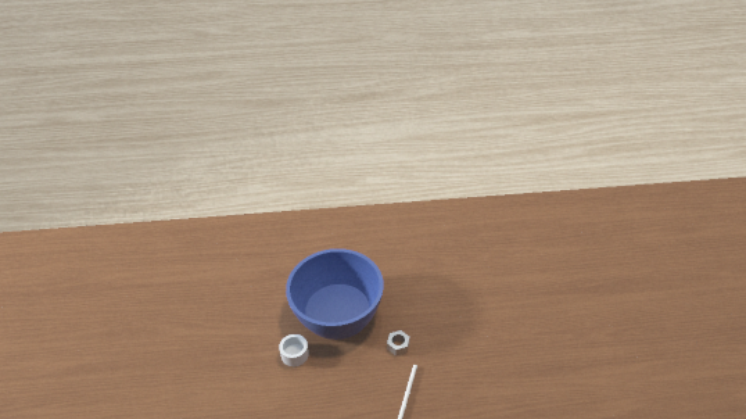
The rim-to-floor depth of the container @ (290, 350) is 0.016m.
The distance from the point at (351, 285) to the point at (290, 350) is 0.124m.
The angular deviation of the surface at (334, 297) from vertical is 90°.
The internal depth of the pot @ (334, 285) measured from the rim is 0.049m.
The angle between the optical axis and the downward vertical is 43°.
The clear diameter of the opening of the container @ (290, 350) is 0.026m.
